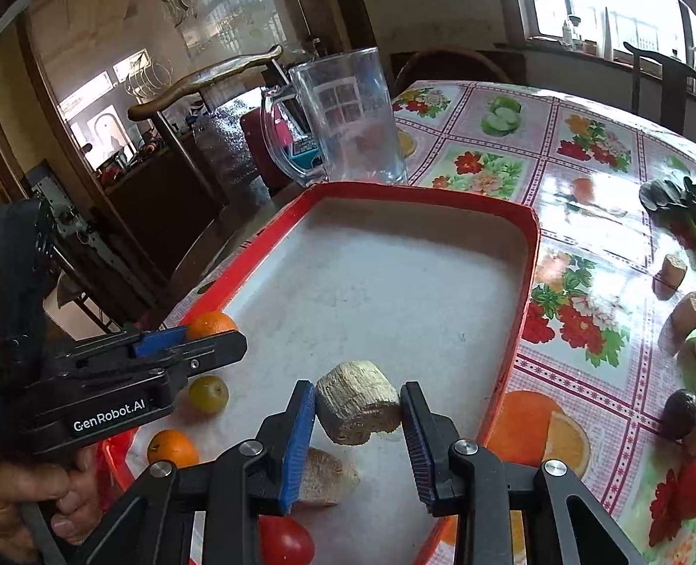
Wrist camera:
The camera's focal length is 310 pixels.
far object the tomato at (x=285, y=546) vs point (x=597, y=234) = point (x=597, y=234)
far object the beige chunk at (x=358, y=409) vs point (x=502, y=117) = point (x=502, y=117)
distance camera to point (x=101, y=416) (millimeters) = 79
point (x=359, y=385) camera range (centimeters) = 11.2
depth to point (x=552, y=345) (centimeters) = 14.9
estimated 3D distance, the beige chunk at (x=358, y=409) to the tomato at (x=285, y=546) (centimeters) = 7.1
